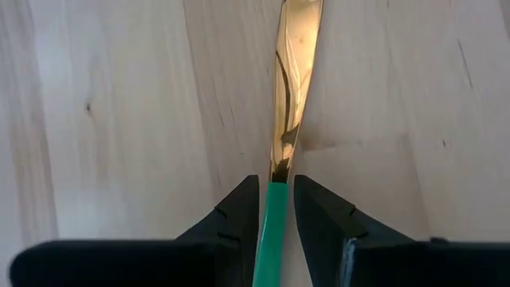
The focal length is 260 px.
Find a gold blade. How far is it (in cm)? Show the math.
Location: (292, 92)
Edges: (275, 87), (307, 92)
Size in the image = sqrt((307 - 275)**2 + (92 - 87)**2) = 32 px
Physical size ~ 1.6 cm
Depth = focal length * physical size / size in the image = 260 * 1.6 / 32 = 13.0 cm
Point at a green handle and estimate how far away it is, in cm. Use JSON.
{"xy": [268, 262], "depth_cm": 11.9}
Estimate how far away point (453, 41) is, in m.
0.12
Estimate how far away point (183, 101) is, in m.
0.14
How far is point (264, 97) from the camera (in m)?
0.13
